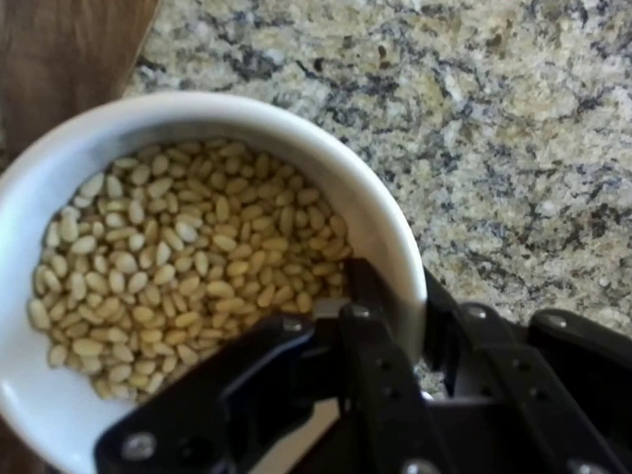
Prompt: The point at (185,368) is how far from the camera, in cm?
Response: ~18 centimeters

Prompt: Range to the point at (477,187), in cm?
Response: ~21 centimeters

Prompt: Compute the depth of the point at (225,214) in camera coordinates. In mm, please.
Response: ~171 millimeters

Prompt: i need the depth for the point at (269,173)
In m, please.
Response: ~0.17 meters

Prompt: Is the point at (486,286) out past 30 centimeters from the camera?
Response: nope

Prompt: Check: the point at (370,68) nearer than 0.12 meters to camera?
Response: nope

